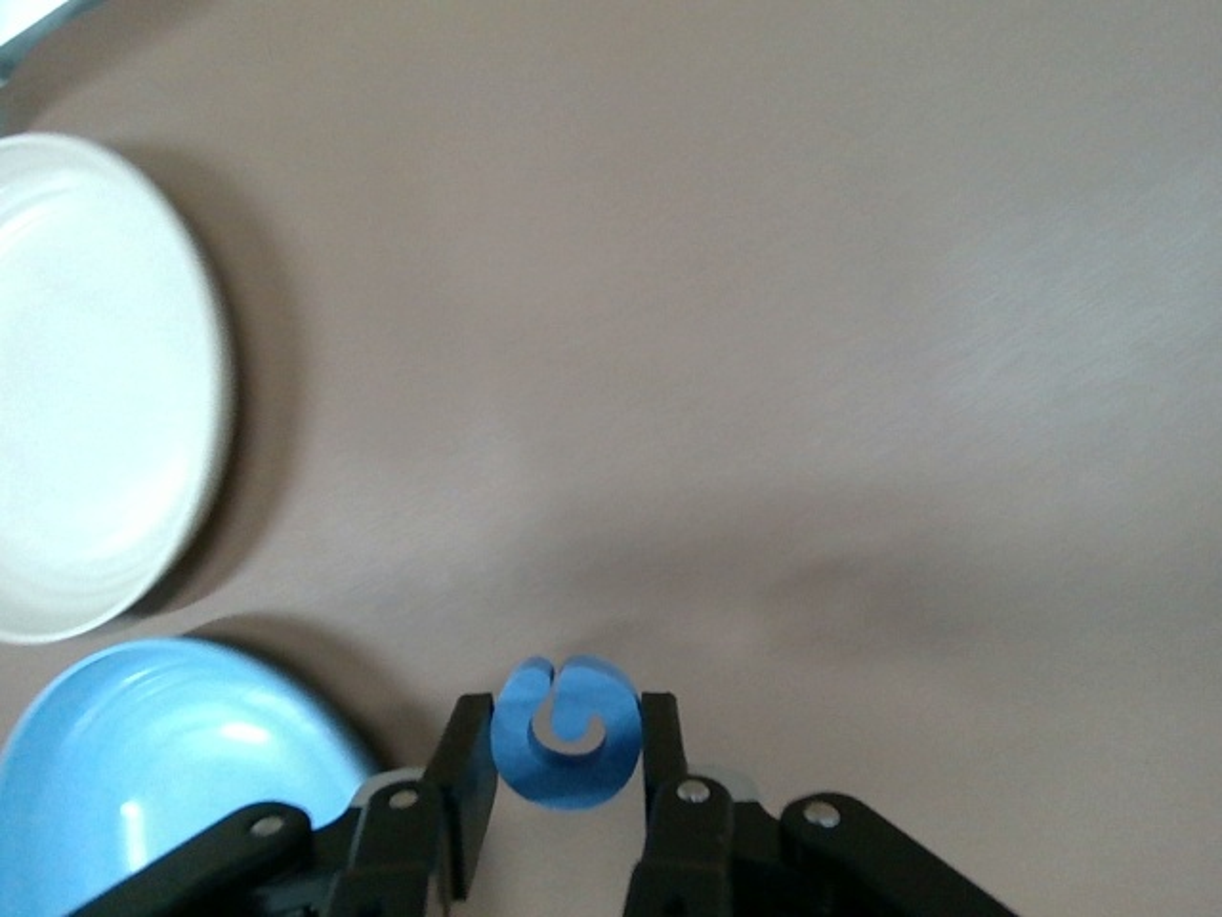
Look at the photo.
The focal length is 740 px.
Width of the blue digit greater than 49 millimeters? no
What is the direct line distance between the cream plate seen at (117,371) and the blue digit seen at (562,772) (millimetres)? 264 millimeters
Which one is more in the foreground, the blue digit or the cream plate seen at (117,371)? the blue digit
